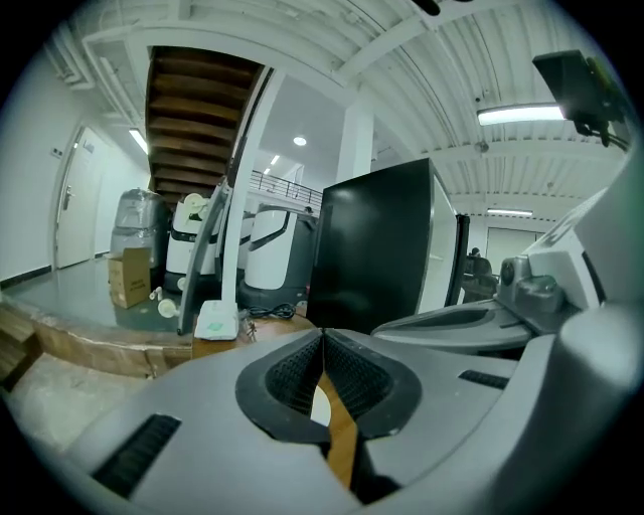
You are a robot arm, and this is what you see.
Between the spot at pixel column 219, row 153 and the spot at pixel column 407, row 298, which is at greater depth?
the spot at pixel column 219, row 153

What distance is the spot at pixel column 460, row 229 from the camera at?
745 millimeters

The spot at pixel column 341, row 221 is further than the spot at pixel column 420, row 182 by how much?
258 millimeters

If I'm looking through this camera, how far away is the spot at pixel column 276, row 212?
2038 millimeters

how far is it the spot at pixel column 420, row 182 to the spot at pixel column 219, row 153
4086 millimeters

